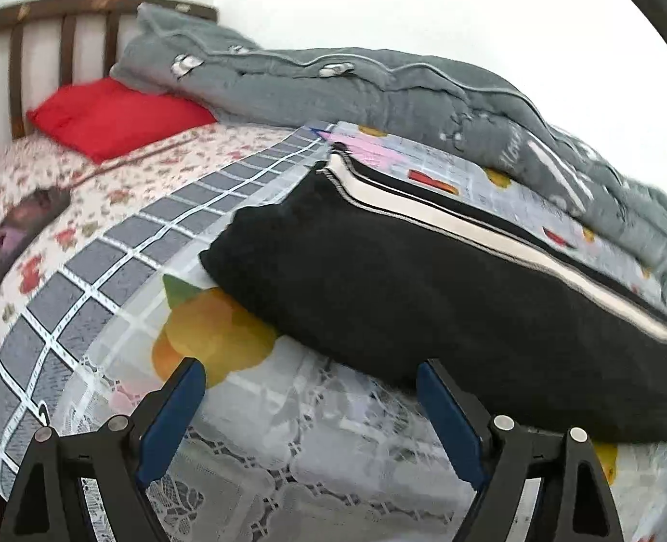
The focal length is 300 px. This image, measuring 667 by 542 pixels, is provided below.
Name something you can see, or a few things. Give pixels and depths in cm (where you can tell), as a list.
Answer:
- headboard (18, 48)
- dark phone (13, 245)
- bed (89, 216): 17.9 cm
- pants (437, 284)

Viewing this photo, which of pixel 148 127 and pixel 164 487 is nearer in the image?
pixel 164 487

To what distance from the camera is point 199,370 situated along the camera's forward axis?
10.0 centimetres

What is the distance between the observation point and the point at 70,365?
93 millimetres

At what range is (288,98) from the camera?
0.47 metres

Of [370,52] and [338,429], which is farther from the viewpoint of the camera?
[370,52]

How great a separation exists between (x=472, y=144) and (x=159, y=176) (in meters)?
0.50

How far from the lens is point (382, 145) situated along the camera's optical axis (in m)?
0.46

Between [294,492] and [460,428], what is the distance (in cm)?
6.1

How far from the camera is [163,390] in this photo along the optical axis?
0.08m

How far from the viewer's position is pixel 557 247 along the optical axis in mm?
354

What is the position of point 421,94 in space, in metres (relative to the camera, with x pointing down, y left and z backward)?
(-0.340, -0.175, -0.484)

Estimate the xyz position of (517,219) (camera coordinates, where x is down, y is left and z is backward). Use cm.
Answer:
(-8.1, -28.7, -39.2)

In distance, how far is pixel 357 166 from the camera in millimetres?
288

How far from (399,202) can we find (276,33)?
0.80m

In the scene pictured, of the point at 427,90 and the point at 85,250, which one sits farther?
the point at 427,90

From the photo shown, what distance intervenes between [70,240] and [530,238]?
0.43 metres

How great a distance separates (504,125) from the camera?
44.1 cm
